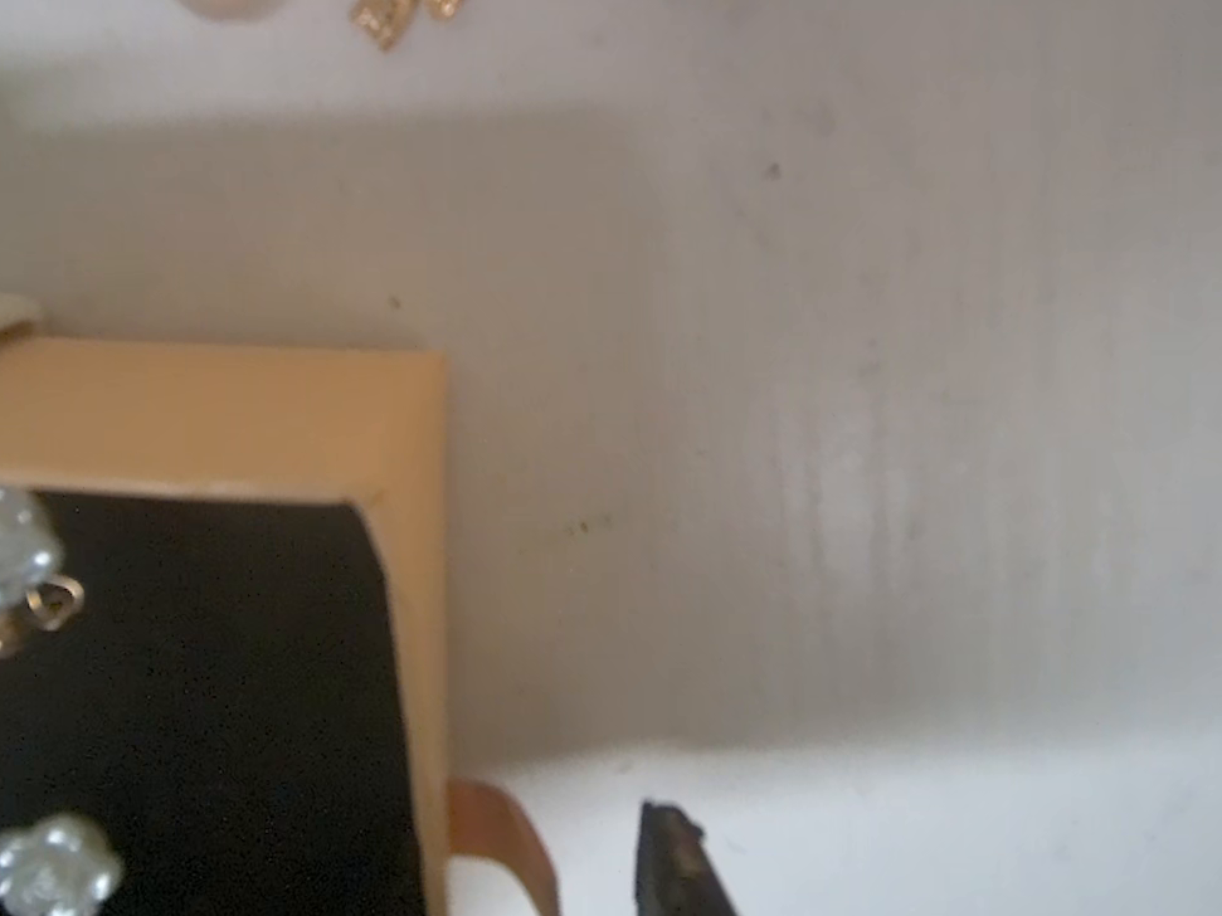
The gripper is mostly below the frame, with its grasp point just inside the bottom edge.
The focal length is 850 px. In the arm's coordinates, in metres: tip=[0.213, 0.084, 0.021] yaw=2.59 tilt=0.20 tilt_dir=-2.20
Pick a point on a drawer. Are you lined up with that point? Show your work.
Drawer: at (137, 407)
Spot straight below the gripper: (514, 776)
Error right in the image ≈ -0.035 m
Error up in the image ≈ 0.053 m
Image right, in the arm's axes = (cos(yaw), sin(yaw)) = (cos(2.59), sin(2.59)) = (-0.852, 0.524)
Image up, in the arm's axes = (-sin(yaw), cos(yaw)) = (-0.524, -0.852)
Move = error right * image right + error up * image up = -0.035 * (-0.852, 0.524) + 0.053 * (-0.524, -0.852) = (0.002, -0.063) m
Goal = tip + move = (0.213, 0.084) + (0.002, -0.063) = (0.215, 0.021) m
Length of the move = sqrt(0.002^2 + (-0.063)^2) = 0.063 m
Lined up (within 0.02 m)? 0.063 >= 0.02, so no
